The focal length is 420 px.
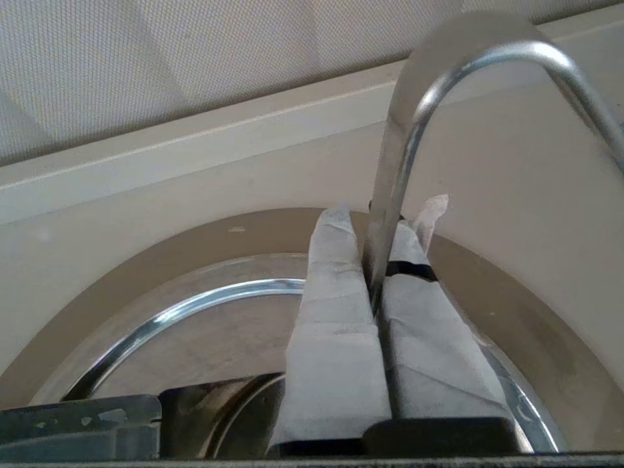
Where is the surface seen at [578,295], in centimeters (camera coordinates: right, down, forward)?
(13.7, 3.1, 20.8)

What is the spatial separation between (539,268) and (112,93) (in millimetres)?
247

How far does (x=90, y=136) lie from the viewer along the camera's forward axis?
247 mm

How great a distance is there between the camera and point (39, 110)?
22.6 cm

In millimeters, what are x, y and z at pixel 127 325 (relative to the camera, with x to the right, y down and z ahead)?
(-92, 46, 213)

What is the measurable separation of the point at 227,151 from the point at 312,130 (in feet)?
0.171

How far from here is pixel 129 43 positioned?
20.8 centimetres

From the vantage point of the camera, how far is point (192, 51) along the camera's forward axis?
0.218 metres

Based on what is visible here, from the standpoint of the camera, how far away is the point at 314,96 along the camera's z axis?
0.238 meters

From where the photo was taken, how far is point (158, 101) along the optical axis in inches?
9.39

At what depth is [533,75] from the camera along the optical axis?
0.872ft

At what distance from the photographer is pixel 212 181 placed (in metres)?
0.256

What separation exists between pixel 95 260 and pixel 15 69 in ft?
0.336

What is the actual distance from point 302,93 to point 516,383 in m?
0.185

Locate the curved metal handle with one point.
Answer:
(396, 162)
